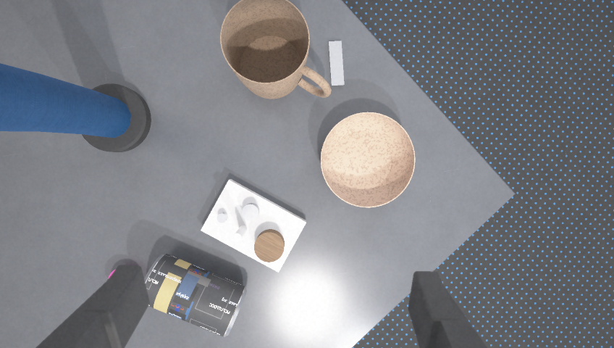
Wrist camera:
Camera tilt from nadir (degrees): 3 deg
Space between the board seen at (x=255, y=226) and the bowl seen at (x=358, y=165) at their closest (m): 0.06 metres
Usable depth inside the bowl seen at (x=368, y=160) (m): 0.04 metres
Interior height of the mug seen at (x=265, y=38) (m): 0.11 metres
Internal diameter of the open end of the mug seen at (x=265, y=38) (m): 0.09 metres
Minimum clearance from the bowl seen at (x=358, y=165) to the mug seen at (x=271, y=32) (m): 0.03 metres
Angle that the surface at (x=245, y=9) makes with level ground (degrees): 89 deg
